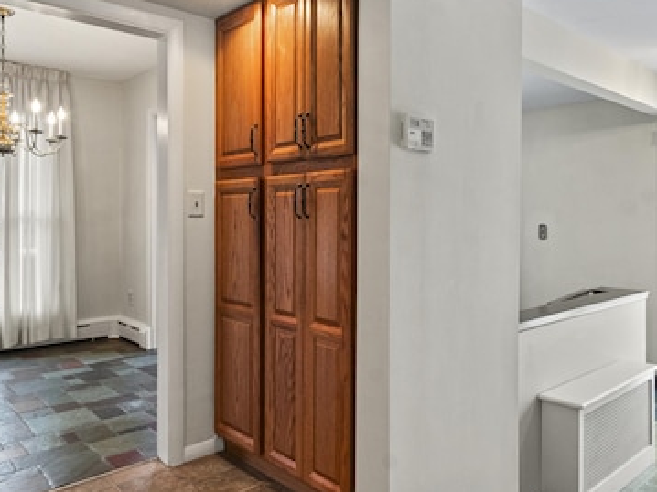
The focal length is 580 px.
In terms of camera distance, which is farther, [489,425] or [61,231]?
[61,231]

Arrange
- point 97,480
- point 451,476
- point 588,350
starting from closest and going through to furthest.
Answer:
point 451,476 < point 97,480 < point 588,350

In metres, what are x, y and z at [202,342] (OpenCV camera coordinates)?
(-0.58, 0.46, 2.96)

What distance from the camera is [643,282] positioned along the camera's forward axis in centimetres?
461

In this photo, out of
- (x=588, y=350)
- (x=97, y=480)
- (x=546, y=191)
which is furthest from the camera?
(x=546, y=191)

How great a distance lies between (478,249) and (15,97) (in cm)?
477

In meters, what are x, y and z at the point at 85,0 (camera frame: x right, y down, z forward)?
(-1.01, -1.04, 2.57)

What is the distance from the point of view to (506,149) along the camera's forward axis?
2.43 metres

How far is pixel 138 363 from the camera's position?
16.5 ft

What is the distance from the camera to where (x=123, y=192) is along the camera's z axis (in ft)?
20.2

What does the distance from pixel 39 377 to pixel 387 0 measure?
4.00 metres

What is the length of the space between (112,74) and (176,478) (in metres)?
4.17

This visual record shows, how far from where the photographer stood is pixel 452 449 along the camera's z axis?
2.25 meters

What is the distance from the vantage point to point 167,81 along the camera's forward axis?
9.26 feet

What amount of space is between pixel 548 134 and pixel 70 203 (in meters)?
4.54

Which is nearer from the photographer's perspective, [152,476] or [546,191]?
[152,476]

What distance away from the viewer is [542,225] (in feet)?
17.6

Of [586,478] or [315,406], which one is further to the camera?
[586,478]

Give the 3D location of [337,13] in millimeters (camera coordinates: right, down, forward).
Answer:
(39, -878, 2152)

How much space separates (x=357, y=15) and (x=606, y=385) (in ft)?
8.01

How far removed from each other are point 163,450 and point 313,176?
5.04 feet

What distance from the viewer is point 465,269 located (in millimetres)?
2257

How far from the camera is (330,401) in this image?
7.45 feet
